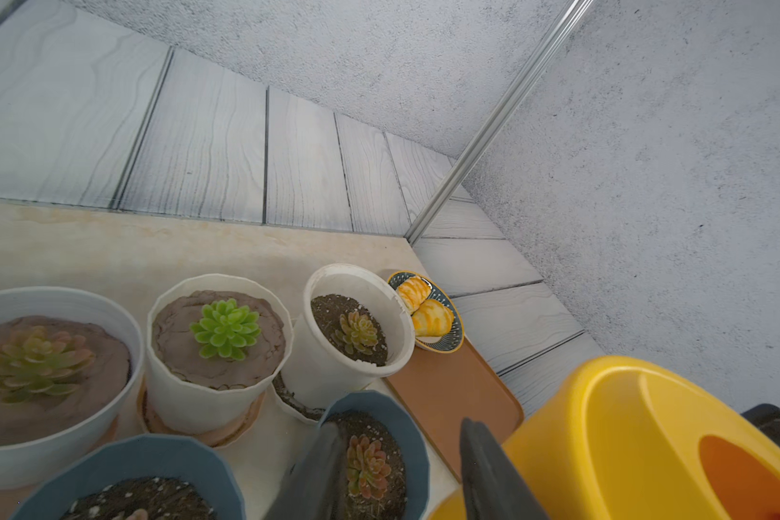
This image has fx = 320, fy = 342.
Q: how far are the fingertips from the blue pot at pixel (150, 454) in centimeters? Just the number.
A: 26.3
Q: How far forward of the tool tip is the white pot at pixel (195, 408), along the tool axis in centimeters? Just the number.
A: 14.1
Q: Side offset from my fingertips to the white pot at pixel (195, 408) in centimeters? Just the number. Count right as positive.
A: -18.3
Q: Test item: indicate whether the succulent at pixel (226, 330) is located left or right of the gripper.
A: left
